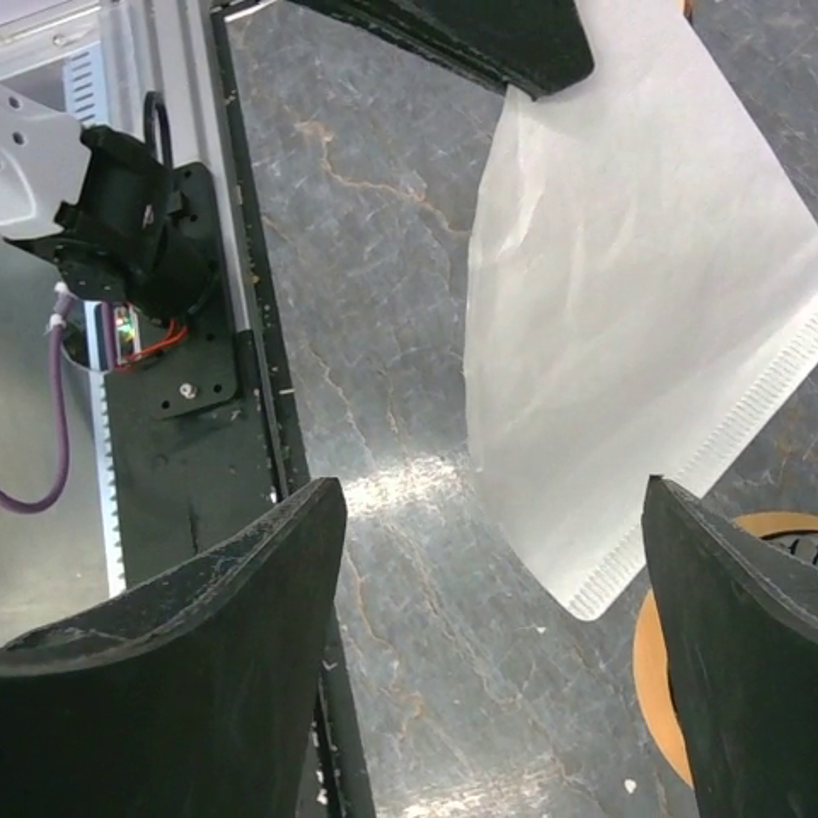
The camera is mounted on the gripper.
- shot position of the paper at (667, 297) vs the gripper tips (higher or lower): higher
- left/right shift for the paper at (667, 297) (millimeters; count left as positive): -39
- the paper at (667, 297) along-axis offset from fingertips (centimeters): 4
